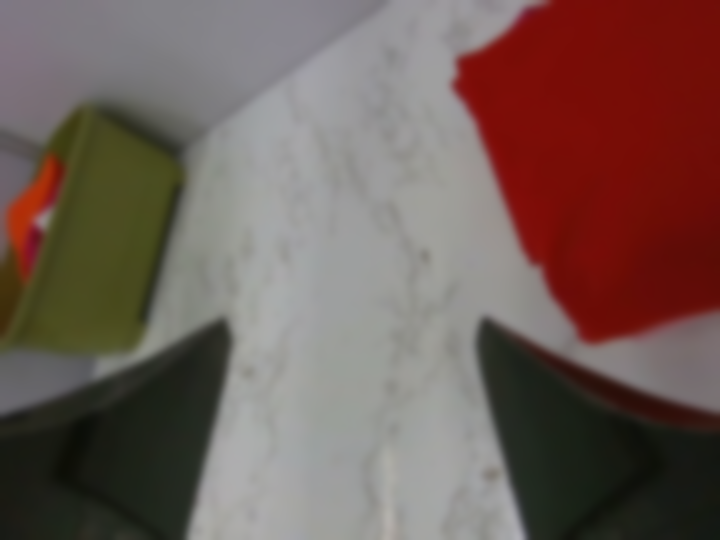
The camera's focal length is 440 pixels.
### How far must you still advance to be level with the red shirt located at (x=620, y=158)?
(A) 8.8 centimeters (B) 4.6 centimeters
A

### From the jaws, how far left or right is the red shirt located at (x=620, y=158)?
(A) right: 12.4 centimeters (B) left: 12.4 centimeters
A

